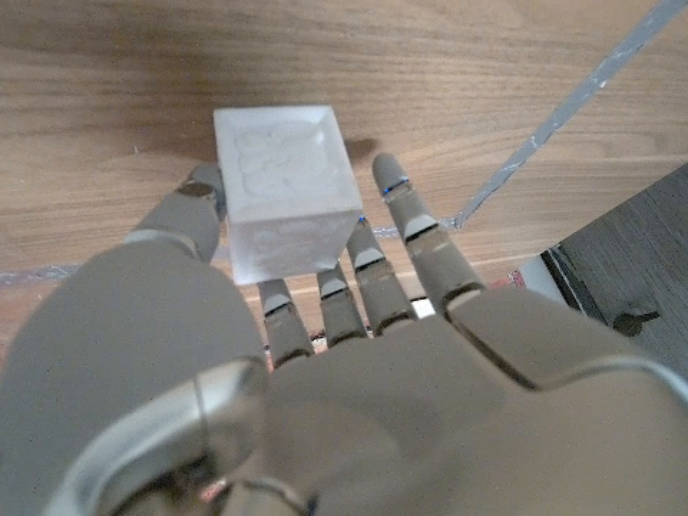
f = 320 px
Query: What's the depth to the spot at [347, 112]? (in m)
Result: About 0.15m
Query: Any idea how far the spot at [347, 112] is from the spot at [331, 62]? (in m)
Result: About 0.03m
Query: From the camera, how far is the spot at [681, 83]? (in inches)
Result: About 9in
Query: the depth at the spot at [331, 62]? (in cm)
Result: About 13cm
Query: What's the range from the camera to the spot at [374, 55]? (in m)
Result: About 0.13m
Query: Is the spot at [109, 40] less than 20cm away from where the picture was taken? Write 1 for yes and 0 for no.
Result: 1
